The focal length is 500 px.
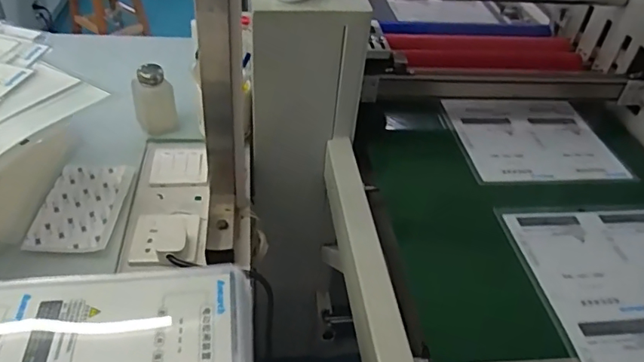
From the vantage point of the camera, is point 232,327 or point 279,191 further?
point 279,191

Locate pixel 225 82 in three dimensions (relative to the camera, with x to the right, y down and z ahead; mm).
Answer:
(-117, -120, 602)

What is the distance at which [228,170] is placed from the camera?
697mm

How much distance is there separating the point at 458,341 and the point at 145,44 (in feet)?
3.506

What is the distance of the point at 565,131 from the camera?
965 millimetres

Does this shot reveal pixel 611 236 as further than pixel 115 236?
Yes

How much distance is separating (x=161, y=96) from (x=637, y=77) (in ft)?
2.920

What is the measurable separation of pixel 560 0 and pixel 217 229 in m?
1.048

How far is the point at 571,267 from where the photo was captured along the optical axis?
0.690m

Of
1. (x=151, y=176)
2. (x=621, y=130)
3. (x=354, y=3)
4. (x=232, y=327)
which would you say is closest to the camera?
(x=232, y=327)

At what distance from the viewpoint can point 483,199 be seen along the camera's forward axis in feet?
3.070

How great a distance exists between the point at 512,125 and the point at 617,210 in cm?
25.0

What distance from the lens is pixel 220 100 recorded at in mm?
623

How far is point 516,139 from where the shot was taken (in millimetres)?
931

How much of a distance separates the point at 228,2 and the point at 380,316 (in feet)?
1.277

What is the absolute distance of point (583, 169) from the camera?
2.856 feet

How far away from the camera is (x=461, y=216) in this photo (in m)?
0.949

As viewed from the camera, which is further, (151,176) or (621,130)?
(621,130)

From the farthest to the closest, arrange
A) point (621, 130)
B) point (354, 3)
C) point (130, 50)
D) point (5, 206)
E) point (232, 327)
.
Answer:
point (130, 50)
point (621, 130)
point (354, 3)
point (5, 206)
point (232, 327)

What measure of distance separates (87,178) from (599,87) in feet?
3.087

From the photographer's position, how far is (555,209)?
78.5 centimetres

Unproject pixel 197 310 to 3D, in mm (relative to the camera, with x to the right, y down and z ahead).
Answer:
(-121, 125, 478)

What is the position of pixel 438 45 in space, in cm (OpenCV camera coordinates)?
(25.0, -29.1, 106.3)
